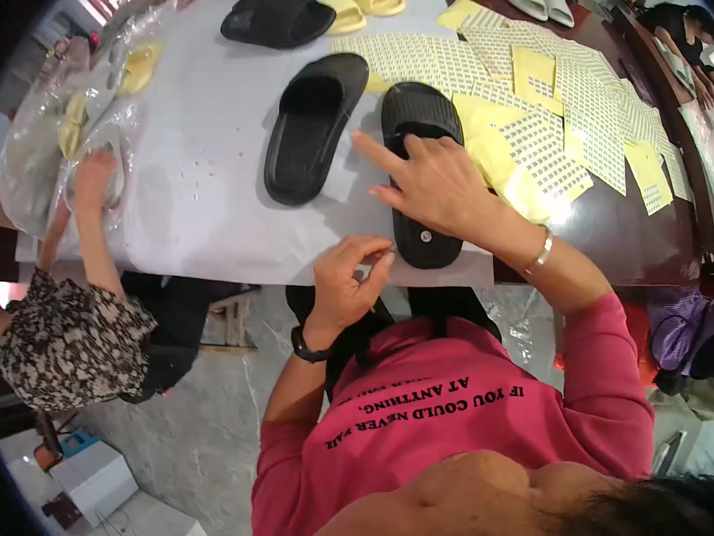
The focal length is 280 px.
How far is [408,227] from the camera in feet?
1.053

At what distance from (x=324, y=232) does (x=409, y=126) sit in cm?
16.3

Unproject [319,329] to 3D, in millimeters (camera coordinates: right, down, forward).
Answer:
(-44, 72, 316)

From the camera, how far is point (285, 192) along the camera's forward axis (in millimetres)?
333

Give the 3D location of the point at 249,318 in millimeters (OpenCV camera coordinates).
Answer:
(-494, 229, 1175)

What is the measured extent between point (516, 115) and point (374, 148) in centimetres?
26.6

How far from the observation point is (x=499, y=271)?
315 mm

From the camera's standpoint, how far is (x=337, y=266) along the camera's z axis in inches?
11.03

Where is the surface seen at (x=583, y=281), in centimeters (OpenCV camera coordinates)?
(24.0, 1.3, 21.8)

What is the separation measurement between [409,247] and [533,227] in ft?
0.486

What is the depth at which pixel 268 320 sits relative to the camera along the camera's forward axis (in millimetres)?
1165

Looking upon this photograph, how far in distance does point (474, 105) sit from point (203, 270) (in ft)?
1.570

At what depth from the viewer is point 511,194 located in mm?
319

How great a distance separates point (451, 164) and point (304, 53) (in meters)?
0.357

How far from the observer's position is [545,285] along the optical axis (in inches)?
9.44

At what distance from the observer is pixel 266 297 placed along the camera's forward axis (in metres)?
1.173

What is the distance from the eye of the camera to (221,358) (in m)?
1.174

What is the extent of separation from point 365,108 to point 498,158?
20.5 cm
